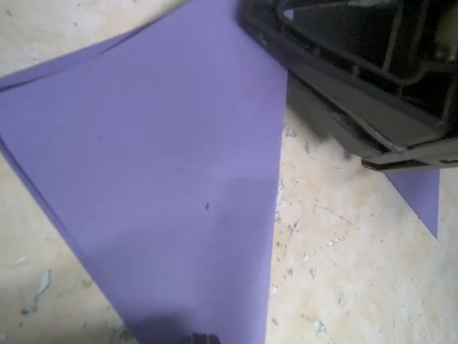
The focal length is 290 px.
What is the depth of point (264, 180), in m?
0.12
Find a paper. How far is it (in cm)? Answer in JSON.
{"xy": [135, 130], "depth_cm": 9.4}
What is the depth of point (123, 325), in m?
0.08
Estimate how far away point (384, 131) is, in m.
0.11
